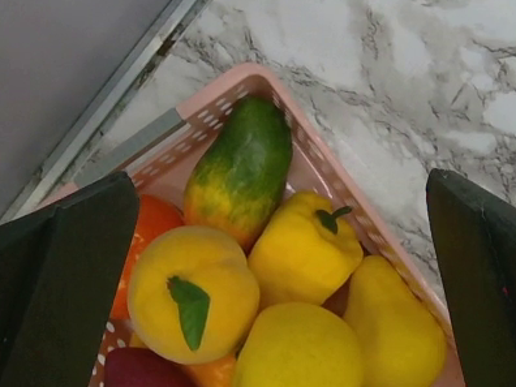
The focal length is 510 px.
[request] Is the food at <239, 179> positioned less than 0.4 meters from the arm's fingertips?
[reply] Yep.
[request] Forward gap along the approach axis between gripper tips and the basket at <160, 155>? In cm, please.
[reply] 13.2 centimeters.
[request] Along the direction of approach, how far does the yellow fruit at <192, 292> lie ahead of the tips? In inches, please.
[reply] 1.0 inches.
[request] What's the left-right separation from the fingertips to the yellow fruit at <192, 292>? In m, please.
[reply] Left: 0.055 meters.
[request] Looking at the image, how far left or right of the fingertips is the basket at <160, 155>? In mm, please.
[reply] Left: 95 millimeters.
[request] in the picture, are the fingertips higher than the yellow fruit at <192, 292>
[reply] Yep.
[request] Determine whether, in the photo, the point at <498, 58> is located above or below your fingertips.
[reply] Above.
